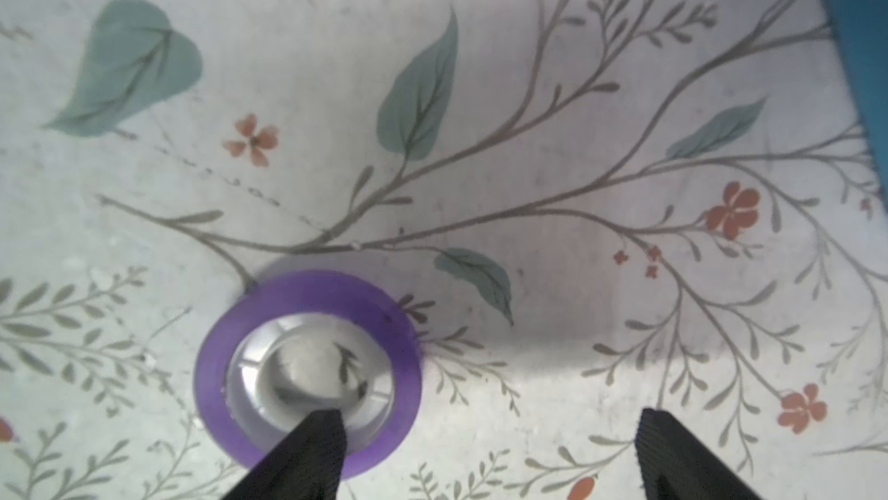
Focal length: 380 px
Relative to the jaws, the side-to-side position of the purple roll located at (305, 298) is 1.8 inches left.
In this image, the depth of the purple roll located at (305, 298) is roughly 3.7 inches.
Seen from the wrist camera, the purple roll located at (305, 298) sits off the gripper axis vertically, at 1.2 inches up.
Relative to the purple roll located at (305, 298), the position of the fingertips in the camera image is lower.
